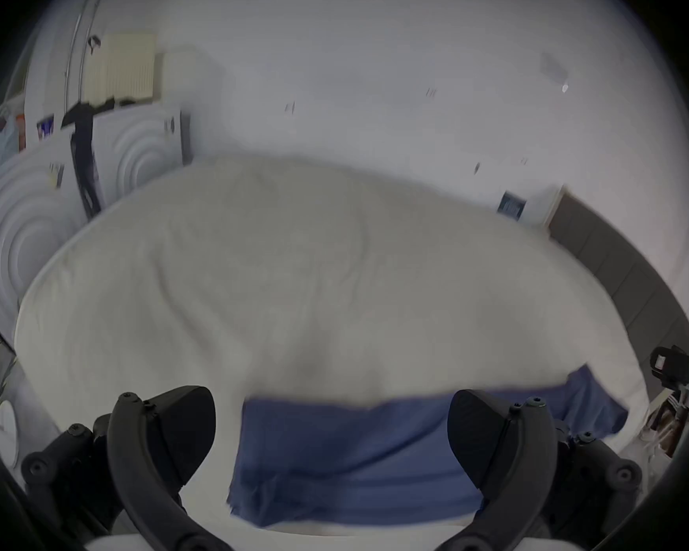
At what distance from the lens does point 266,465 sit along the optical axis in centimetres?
14.8

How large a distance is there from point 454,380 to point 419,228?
0.42 meters

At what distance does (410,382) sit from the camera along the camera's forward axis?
248mm

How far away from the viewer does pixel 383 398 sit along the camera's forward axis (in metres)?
0.23

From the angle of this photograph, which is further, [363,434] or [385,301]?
[385,301]

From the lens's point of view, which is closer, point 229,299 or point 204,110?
point 229,299

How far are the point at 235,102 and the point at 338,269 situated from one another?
3.815 feet

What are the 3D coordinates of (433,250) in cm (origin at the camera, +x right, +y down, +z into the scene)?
(20.8, -6.0, 49.8)

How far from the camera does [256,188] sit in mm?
601

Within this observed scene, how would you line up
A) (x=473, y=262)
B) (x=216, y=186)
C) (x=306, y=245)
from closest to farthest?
1. (x=306, y=245)
2. (x=473, y=262)
3. (x=216, y=186)

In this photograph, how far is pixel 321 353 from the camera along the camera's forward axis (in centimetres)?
25.9

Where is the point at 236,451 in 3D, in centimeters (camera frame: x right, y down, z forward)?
(-10.1, 16.9, 15.3)

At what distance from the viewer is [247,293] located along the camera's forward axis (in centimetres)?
30.4

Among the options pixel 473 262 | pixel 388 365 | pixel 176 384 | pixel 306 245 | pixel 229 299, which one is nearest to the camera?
pixel 176 384

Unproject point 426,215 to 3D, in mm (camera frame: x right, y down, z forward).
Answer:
(262, -194, 675)

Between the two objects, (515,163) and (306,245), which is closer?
(306,245)

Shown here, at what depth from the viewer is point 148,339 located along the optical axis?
8.14 inches

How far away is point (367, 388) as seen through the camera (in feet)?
0.77

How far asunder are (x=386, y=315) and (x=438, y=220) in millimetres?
470

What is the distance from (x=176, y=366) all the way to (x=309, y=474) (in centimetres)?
18.7

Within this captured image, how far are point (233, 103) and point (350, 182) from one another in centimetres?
83.1

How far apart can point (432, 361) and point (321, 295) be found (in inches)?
7.27

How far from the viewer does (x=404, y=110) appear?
0.85m
